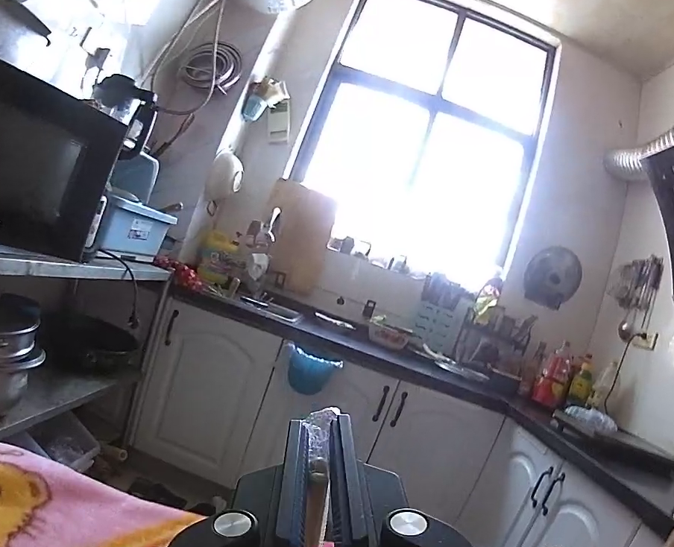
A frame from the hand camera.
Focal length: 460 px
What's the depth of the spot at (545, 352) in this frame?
196.7 centimeters

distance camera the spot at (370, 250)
210.8 centimeters

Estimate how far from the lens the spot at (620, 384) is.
164.2 centimeters

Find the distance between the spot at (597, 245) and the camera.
205.3 centimeters

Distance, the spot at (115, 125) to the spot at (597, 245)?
216.4 centimeters

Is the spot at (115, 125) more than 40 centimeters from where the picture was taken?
yep

